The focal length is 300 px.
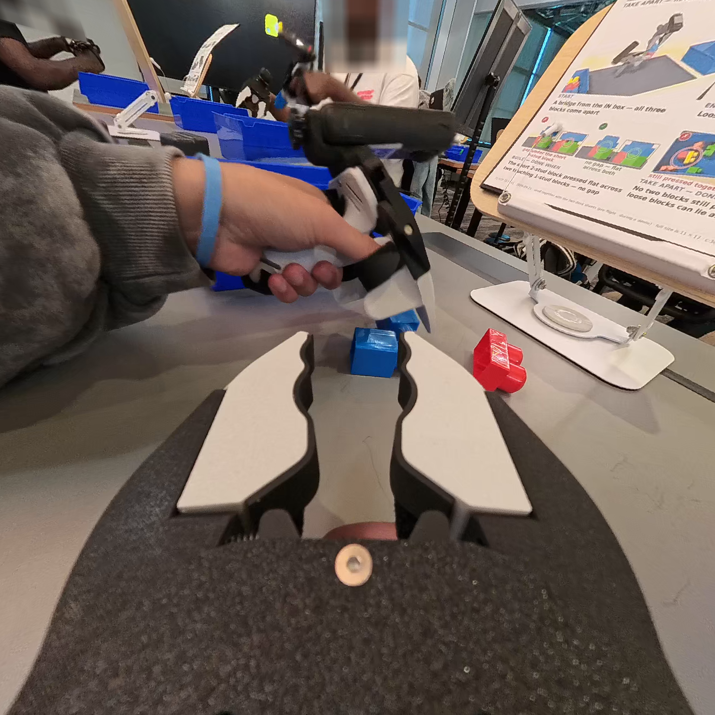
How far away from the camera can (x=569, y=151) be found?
31.4 cm

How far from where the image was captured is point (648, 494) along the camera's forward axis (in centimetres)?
21.7

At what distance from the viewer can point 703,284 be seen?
0.229 meters

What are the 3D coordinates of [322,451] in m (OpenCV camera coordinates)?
(-0.024, 0.065, 0.206)

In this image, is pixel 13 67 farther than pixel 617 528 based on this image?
Yes

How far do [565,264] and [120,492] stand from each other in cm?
234.3

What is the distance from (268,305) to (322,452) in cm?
19.8

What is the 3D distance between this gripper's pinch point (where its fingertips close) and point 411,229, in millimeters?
117

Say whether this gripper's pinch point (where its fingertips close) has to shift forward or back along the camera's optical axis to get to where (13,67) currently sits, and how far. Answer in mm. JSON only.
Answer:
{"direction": "forward", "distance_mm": 1134}

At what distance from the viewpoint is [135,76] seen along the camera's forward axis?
333.7 centimetres

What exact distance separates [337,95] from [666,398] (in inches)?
43.08

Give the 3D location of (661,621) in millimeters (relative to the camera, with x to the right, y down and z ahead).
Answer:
(159, 138, 157)

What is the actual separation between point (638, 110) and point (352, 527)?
0.439 metres

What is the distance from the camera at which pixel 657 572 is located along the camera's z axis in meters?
0.176

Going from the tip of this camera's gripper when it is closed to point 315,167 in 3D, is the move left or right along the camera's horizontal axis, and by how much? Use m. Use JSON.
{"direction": "left", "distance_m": 0.054}

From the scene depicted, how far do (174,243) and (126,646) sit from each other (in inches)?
7.02

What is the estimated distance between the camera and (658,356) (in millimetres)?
375

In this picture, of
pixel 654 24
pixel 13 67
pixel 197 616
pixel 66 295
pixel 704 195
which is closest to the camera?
pixel 197 616

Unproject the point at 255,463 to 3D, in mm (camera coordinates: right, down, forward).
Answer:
(-24, 25, 70)

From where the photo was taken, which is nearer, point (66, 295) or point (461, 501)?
point (461, 501)

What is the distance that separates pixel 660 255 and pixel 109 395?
17.13 inches

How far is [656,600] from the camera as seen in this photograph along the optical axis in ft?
0.538

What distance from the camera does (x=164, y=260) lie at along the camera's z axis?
172 millimetres

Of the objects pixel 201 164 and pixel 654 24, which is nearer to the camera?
pixel 201 164

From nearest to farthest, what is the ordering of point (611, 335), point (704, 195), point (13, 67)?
point (704, 195) < point (611, 335) < point (13, 67)

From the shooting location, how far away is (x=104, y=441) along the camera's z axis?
188mm

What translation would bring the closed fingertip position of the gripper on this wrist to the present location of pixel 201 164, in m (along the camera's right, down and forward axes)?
(-0.088, -0.100, 0.026)
